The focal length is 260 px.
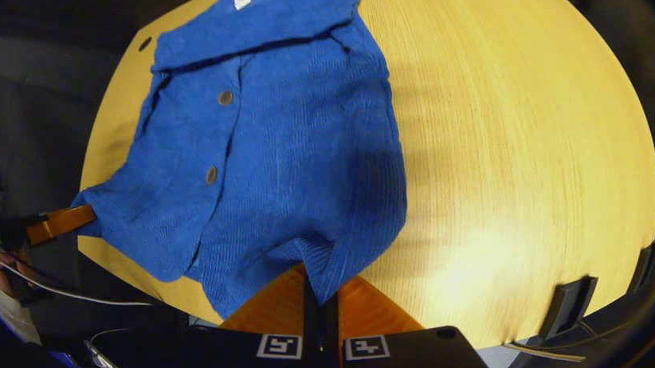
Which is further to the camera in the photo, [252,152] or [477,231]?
[252,152]

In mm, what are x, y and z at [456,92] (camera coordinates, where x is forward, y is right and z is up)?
(221, 132, 102)

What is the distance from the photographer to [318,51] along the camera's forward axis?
270 millimetres

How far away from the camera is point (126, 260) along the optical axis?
1.088ft

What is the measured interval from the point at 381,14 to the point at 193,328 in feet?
1.280

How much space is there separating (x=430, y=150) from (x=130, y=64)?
2.493ft

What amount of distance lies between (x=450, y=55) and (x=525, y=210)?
201 mm

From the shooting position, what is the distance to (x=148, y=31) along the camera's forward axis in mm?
489

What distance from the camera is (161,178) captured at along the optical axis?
30.9 cm

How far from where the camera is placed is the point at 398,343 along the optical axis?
6.6 cm

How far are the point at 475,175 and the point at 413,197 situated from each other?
0.063 meters

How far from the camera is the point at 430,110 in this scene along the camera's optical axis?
0.743 ft

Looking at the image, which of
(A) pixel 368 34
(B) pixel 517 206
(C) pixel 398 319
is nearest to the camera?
(C) pixel 398 319

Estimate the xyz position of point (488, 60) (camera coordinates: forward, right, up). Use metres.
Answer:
(0.213, 0.185, 0.152)

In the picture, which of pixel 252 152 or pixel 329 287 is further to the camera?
pixel 252 152

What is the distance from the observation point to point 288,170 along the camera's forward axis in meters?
0.251

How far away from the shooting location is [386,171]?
0.202 m
